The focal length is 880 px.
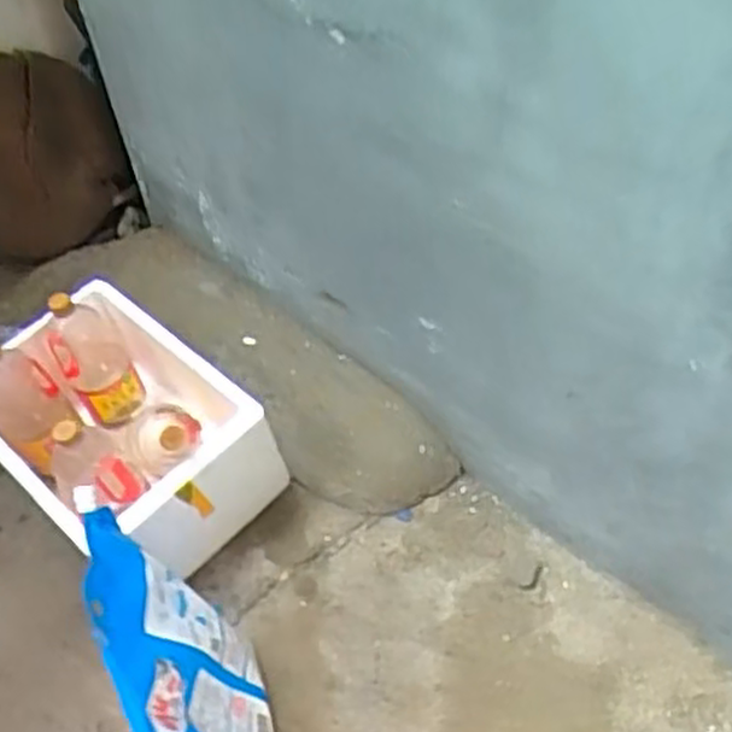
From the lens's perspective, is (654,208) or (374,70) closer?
(654,208)

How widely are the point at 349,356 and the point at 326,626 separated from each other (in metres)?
0.43

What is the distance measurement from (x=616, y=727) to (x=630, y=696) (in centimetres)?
4.7

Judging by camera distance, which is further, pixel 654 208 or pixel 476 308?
pixel 476 308

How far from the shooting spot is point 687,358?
0.91 metres

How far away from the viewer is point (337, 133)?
1248 millimetres

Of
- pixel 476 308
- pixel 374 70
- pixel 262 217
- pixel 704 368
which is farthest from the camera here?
pixel 262 217

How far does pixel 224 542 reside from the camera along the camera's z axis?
54.69 inches

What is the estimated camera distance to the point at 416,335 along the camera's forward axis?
4.290 ft

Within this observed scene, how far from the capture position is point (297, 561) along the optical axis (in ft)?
4.59

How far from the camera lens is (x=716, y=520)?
1.04 metres

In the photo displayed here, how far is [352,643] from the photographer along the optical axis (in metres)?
1.29

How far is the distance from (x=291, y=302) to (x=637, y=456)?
682mm

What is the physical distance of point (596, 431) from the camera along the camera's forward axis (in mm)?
1098

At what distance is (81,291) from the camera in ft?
4.75

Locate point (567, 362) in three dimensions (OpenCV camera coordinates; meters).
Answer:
(0.244, -0.004, 1.067)

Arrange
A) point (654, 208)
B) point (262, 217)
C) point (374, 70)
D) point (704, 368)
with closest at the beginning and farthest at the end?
point (654, 208) → point (704, 368) → point (374, 70) → point (262, 217)

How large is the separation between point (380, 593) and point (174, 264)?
0.75 meters

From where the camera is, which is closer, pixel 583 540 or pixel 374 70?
pixel 374 70

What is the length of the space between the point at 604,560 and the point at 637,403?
1.183 feet

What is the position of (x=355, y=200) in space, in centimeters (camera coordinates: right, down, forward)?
(-1.5, -24.1, 129.8)

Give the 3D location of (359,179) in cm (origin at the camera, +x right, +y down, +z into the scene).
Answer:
(-0.8, -26.5, 126.1)

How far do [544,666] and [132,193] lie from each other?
3.977 ft
